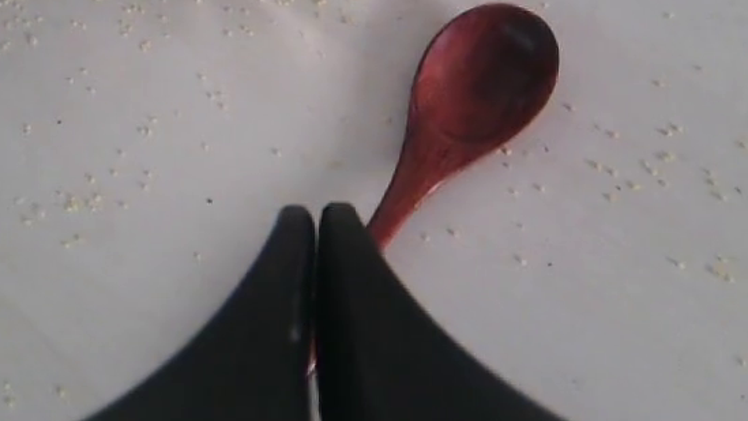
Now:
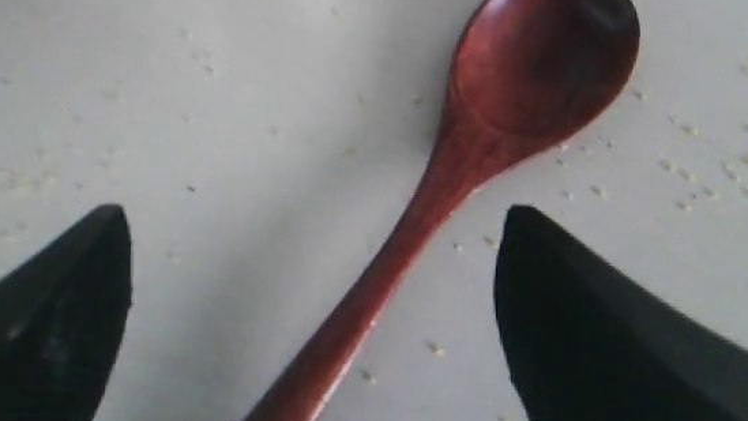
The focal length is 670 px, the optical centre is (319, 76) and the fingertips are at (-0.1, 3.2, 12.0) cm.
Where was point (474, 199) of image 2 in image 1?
[436, 196]
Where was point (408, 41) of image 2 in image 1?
[377, 73]
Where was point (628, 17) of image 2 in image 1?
[549, 44]
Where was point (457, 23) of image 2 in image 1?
[416, 56]
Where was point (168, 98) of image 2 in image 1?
[188, 129]
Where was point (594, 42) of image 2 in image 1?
[522, 65]
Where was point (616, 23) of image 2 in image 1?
[539, 50]
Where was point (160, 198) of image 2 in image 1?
[186, 209]
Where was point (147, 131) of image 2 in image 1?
[174, 156]
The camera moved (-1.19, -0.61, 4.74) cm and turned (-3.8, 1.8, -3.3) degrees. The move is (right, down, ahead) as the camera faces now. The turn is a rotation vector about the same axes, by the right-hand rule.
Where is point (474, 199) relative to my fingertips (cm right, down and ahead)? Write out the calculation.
Same point in image 1: (436, 196)
Lens distortion: small
Corrected for the turn = (436, 196) rotated by (3.8, -1.8, 3.3) degrees = (408, 156)
Shift in x = 408 - 474 = -66 px
Pixels from centre = 408 - 319 = 89 px
Depth = (focal length * move right - pixels from centre * move ahead) / shift = (670 * (-1.19) - 89 * 4.74) / (-66) = (-797.3 - 421.86) / (-66) = -1219.16 / (-66) = 18.5 cm
Right of the camera = (x - centre x) * depth / focal length = (474 - 319) * 18.5 / 670 = 4.3 cm
Down from the camera = (y - centre y) * depth / focal length = (199 - 76) * 18.5 / 670 = 3.4 cm
From the fingertips = (right, down, depth) - fingertips = (4.3, 3.4, 18.5) - (-0.1, 3.2, 12.0) = (4.4, 0.2, 6.5) cm
Would the fingertips close on that exact spot? no
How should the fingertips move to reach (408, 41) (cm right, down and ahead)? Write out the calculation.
Same point in image 1: (377, 73)
Lens distortion: small
Corrected for the turn = (377, 73) rotated by (3.8, -1.8, 3.3) degrees = (357, 31)
Shift in x = 357 - 408 = -51 px
Pixels from centre = 357 - 319 = 38 px
Depth = (focal length * move right - pixels from centre * move ahead) / shift = (670 * (-1.19) - 38 * 4.74) / (-51) = (-797.3 - 180.12) / (-51) = -977.42 / (-51) = 19.2 cm
Right of the camera = (x - centre x) * depth / focal length = (408 - 319) * 19.2 / 670 = 2.6 cm
Down from the camera = (y - centre y) * depth / focal length = (41 - 76) * 19.2 / 670 = -1.0 cm
From the fingertips = (right, down, depth) - fingertips = (2.6, -1.0, 19.2) - (-0.1, 3.2, 12.0) = (2.7, -4.2, 7.2) cm
Would the fingertips close on that exact spot? no
